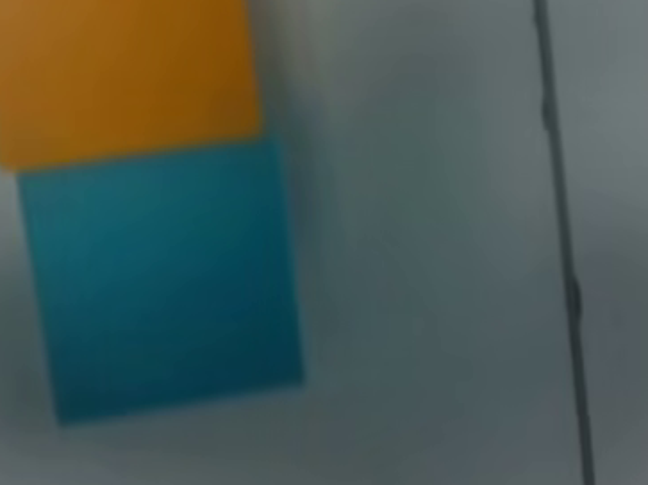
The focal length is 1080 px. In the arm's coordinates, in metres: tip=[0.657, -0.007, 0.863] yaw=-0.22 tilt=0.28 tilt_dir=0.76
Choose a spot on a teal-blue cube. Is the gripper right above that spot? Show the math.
Teal-blue cube: at (116, 270)
Where the gripper would land: (186, 277)
Error right in the image ≈ -0.012 m
Error up in the image ≈ 0.002 m
Image right, in the arm's axes = (cos(yaw), sin(yaw)) = (cos(-0.22), sin(-0.22)) = (0.976, -0.218)
Image up, in the arm's axes = (-sin(yaw), cos(yaw)) = (0.218, 0.976)
Move = error right × image right + error up × image up = -0.012 × (0.976, -0.218) + 0.002 × (0.218, 0.976) = (-0.011, 0.005) m
New position = tip + move = (0.657, -0.007) + (-0.011, 0.005) = (0.646, -0.002) m
Length of the move = √((-0.011)² + 0.005²) = 0.012 m
Lined up (within 0.02 m)? 0.012 < 0.02, so yes
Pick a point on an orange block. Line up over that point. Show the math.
Orange block: at (156, 16)
Where the gripper would land: (186, 277)
Error right in the image ≈ -0.005 m
Error up in the image ≈ 0.043 m
Image right, in the arm's axes = (cos(yaw), sin(yaw)) = (cos(-0.22), sin(-0.22)) = (0.976, -0.218)
Image up, in the arm's axes = (-sin(yaw), cos(yaw)) = (0.218, 0.976)
Move = error right × image right + error up × image up = -0.005 × (0.976, -0.218) + 0.043 × (0.218, 0.976) = (0.004, 0.043) m
New position = tip + move = (0.657, -0.007) + (0.004, 0.043) = (0.661, 0.036) m
Length of the move = √(0.004² + 0.043²) = 0.043 m
Lined up already (within 0.02 m)? 0.043 ≥ 0.02, so no
